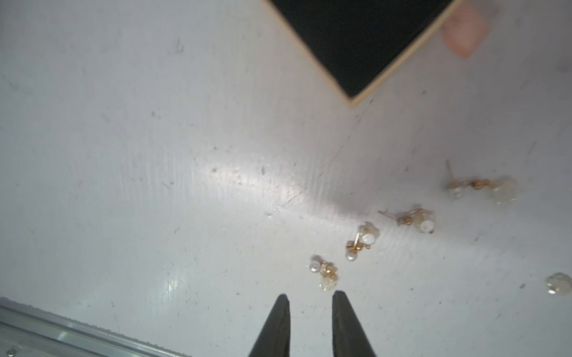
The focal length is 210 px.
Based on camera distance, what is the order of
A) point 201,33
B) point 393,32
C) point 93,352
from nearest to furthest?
point 393,32
point 201,33
point 93,352

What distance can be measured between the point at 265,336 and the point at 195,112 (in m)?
0.10

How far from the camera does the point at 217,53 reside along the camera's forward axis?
103 millimetres

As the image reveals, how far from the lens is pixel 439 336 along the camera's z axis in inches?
5.75

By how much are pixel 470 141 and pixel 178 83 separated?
0.15m

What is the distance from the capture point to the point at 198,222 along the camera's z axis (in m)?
0.14

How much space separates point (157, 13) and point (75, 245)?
17.3 centimetres

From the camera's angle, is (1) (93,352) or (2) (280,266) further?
(1) (93,352)

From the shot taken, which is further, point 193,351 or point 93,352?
point 93,352

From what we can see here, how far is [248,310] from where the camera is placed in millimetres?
166

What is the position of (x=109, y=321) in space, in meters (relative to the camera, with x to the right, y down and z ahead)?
(-0.162, 0.123, 0.199)

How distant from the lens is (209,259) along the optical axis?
0.502 feet

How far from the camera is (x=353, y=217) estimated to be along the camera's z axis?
12.4cm

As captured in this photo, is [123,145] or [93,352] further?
[93,352]

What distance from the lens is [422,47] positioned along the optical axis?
91 mm

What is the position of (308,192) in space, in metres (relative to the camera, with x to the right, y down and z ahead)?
(0.013, 0.007, 0.123)

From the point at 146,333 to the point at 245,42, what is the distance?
24.0 centimetres

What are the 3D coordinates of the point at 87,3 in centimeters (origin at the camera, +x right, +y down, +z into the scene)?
(-9.7, -7.9, 10.6)

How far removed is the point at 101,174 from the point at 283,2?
0.15 metres

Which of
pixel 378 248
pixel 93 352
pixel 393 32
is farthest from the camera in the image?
pixel 93 352

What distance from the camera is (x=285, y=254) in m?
0.14

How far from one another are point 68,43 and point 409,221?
0.670ft

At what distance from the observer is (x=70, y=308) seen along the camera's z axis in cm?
20.1
